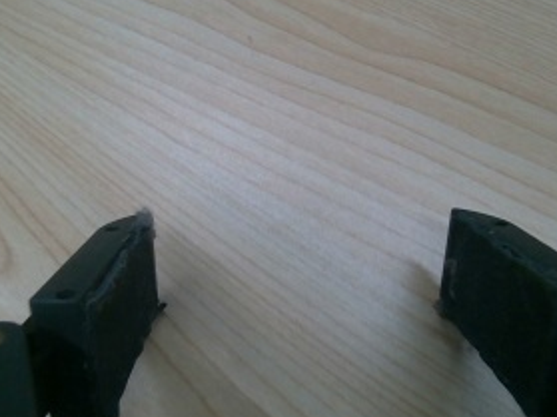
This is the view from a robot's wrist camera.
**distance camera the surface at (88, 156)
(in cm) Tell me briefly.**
Looks like 12.9 cm.

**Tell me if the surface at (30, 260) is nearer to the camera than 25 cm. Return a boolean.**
true

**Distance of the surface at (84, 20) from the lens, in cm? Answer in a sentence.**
It's about 15.7 cm away.

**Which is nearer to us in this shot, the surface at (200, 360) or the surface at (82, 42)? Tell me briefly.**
the surface at (200, 360)

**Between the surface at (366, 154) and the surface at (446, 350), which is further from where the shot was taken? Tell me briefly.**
The surface at (366, 154), I'd say.

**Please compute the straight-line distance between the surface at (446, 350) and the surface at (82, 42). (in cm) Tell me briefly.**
Just about 15.1 cm.

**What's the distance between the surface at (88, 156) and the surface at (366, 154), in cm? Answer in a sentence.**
It comes to 8.4 cm.

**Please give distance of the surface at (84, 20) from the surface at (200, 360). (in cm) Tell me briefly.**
Close to 13.0 cm.

